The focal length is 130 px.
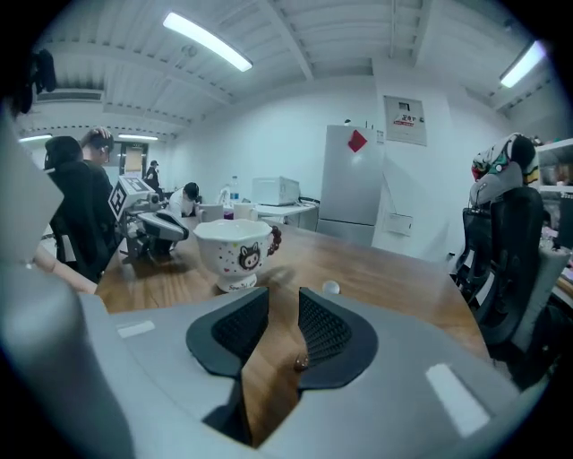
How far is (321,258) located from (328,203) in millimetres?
934

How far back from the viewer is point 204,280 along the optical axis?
0.189 m

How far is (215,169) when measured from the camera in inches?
99.82

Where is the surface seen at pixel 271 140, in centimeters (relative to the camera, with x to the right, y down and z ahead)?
(-21.6, -130.0, 185.9)

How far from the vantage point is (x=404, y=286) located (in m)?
0.188

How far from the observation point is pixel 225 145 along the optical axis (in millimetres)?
2319

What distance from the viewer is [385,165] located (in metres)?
1.178

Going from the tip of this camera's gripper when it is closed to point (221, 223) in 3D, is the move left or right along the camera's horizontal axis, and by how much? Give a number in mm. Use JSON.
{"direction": "left", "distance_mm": 96}

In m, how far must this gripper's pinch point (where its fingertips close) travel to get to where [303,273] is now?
0.139

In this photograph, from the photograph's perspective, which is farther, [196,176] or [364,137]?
[196,176]

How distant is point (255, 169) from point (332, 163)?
4.591 ft

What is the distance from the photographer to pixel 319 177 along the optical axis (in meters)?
1.644

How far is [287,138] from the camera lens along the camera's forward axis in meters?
1.741

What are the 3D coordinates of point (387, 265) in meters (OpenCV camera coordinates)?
(0.236, 0.093, 0.267)

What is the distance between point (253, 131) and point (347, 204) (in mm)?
1974

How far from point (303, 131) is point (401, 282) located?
1.992 meters

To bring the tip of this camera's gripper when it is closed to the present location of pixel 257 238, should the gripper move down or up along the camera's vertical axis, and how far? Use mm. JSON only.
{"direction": "up", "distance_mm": 39}

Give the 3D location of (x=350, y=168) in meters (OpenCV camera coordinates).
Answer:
(0.542, -0.477, 1.029)

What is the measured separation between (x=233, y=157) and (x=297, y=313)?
2.709m

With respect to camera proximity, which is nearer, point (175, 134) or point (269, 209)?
point (269, 209)

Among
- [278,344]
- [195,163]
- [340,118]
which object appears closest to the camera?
[278,344]

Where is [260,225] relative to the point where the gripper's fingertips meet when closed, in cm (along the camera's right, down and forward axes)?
(-3.4, -5.4, 10.6)

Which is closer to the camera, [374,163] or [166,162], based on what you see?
[374,163]

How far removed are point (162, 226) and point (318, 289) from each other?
0.945 ft

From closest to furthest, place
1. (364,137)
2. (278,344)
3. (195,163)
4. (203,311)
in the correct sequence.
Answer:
(203,311)
(278,344)
(364,137)
(195,163)

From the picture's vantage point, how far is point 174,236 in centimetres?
20.7

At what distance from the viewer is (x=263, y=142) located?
1.929 meters
